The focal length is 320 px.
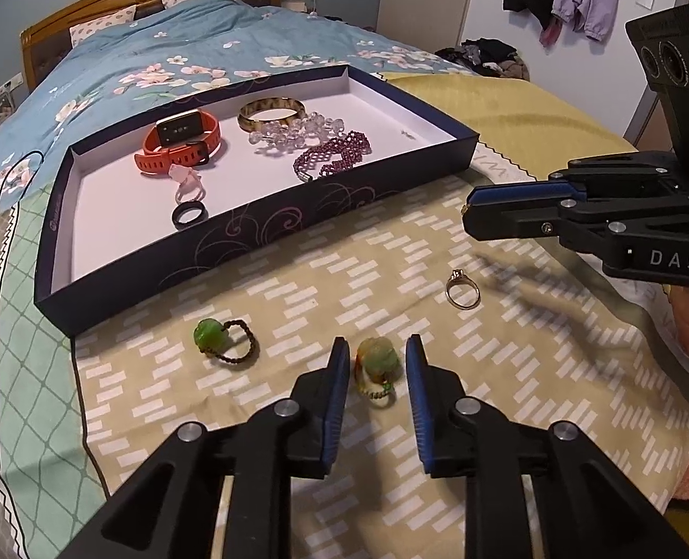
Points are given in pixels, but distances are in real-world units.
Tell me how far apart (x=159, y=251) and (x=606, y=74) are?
1.77 meters

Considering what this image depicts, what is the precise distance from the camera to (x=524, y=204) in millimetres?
122

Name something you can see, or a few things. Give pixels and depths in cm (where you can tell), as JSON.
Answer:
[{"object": "black ring", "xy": [190, 214]}, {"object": "bangle", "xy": [272, 112]}, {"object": "pale green bead ring", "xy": [377, 361]}, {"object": "patterned beige cloth", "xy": [322, 293], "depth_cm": 15.6}, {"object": "silver ring", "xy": [462, 288]}, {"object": "dark box lid", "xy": [269, 227], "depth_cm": 16.4}]

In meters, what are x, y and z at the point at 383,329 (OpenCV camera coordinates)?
(0.017, 0.023, 0.145)

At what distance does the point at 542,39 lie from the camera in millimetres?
1071

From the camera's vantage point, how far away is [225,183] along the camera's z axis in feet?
0.67

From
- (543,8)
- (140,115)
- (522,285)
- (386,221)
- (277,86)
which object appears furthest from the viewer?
(543,8)

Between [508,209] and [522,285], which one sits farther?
[522,285]

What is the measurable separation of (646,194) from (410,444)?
0.17 metres

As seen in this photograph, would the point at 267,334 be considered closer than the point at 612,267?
No

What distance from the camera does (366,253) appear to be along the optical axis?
173mm

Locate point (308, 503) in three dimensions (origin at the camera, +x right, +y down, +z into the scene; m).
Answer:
(-0.015, 0.082, 0.097)

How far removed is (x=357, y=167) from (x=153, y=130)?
184 millimetres

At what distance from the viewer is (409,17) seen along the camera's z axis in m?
1.75

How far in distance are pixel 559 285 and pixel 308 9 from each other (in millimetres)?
2573

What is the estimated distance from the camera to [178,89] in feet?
1.47

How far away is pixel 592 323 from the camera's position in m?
0.15

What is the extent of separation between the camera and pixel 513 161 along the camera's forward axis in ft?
0.82
